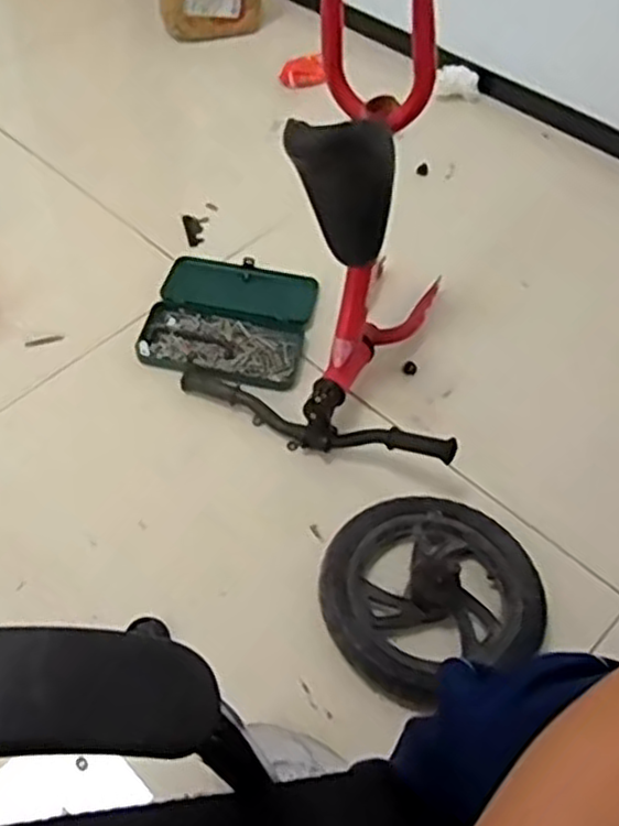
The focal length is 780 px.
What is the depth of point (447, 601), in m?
0.899
